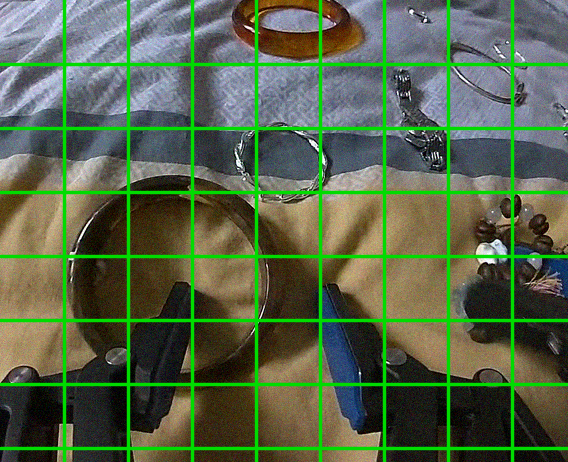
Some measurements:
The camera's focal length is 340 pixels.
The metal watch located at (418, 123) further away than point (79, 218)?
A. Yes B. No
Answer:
A
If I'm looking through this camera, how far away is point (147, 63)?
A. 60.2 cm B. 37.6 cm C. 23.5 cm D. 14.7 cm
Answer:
D
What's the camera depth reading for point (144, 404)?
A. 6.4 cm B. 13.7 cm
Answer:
A
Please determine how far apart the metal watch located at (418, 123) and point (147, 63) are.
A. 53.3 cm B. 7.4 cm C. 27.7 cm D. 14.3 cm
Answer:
D
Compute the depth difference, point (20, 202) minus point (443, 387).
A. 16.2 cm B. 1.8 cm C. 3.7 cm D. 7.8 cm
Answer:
C
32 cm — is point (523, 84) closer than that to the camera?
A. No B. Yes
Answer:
B
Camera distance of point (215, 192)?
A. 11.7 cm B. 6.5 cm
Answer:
A
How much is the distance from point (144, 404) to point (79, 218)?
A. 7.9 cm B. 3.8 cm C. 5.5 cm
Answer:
A
